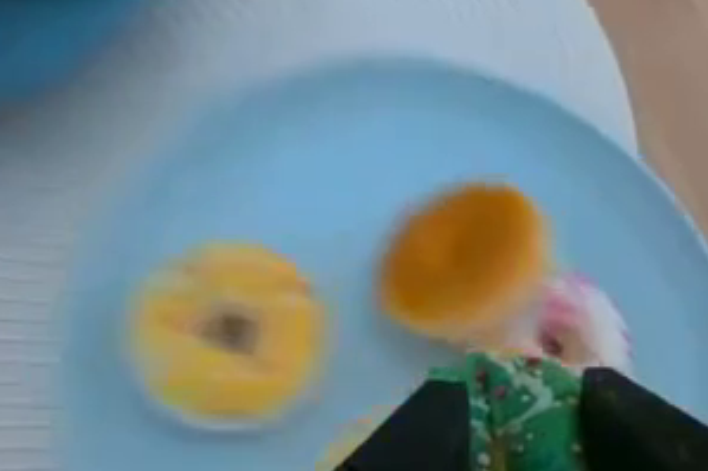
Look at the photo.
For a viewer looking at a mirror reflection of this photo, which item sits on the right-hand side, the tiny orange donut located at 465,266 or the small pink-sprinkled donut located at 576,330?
the tiny orange donut
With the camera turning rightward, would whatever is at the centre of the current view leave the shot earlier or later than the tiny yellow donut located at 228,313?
later
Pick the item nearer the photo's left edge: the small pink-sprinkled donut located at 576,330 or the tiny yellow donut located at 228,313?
the tiny yellow donut
